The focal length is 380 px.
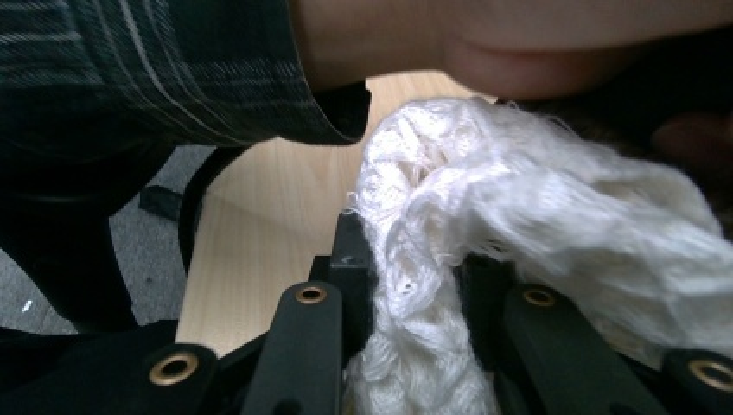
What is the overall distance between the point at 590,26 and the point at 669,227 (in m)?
0.036

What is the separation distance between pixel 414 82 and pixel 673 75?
0.246 metres

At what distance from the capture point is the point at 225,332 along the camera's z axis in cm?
16.7

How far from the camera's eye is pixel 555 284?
0.230 ft

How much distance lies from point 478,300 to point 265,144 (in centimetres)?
20.0

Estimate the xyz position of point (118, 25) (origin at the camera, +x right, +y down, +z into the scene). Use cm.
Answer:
(-5.6, -4.1, 8.4)

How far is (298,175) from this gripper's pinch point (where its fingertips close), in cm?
13.0

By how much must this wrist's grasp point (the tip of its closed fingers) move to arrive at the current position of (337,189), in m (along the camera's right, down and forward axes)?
(-0.026, -0.017, 0.113)

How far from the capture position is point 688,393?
2.01 inches

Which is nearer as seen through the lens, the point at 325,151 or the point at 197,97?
the point at 197,97

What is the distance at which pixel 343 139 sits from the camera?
3.49 inches

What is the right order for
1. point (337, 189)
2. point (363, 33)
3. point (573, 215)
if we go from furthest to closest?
point (337, 189) > point (363, 33) > point (573, 215)

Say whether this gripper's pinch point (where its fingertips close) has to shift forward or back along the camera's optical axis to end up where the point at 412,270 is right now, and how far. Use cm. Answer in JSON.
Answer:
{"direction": "back", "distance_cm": 3.7}

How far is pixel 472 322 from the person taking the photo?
0.075 meters

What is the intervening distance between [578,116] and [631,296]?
34 mm

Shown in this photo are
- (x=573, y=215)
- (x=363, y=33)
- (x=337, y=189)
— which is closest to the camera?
(x=573, y=215)

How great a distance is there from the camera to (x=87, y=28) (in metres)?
0.086

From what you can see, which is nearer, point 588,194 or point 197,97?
point 588,194

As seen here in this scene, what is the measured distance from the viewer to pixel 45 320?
0.804m

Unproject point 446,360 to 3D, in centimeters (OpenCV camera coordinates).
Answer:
(1.6, 3.0, 7.3)

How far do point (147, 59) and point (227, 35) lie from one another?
0.073ft

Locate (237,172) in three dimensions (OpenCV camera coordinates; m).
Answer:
(-0.078, -0.021, 0.227)

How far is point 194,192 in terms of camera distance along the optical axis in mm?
203

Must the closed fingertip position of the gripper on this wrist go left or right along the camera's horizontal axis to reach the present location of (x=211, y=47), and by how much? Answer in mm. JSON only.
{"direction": "left", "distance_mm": 43}

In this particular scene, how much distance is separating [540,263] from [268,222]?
16.3 cm

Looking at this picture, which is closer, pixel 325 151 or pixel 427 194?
pixel 427 194

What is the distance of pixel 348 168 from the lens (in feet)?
0.776
